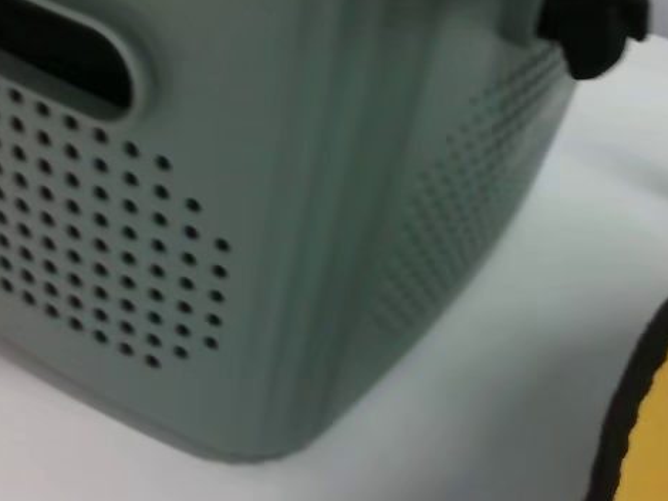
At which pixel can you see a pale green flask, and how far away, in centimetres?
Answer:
pale green flask not found
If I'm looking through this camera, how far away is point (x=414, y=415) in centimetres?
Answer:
36 centimeters
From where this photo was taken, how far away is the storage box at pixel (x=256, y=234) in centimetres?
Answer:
25 centimeters
